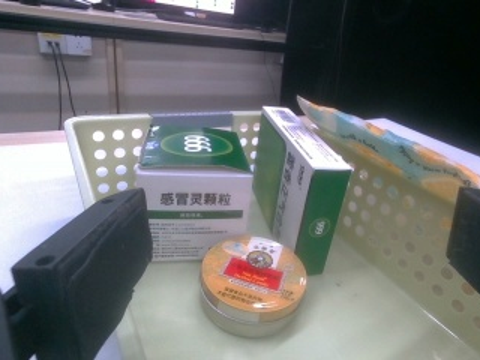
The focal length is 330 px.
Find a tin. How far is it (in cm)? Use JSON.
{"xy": [252, 294], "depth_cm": 19.6}
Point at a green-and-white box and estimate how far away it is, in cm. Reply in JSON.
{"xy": [194, 195], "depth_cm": 22.0}
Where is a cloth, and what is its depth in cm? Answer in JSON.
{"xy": [399, 153], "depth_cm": 21.5}
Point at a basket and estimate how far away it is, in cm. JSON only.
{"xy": [102, 158], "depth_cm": 26.9}
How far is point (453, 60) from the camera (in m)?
0.986
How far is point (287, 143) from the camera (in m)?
0.252
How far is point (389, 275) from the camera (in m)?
0.259
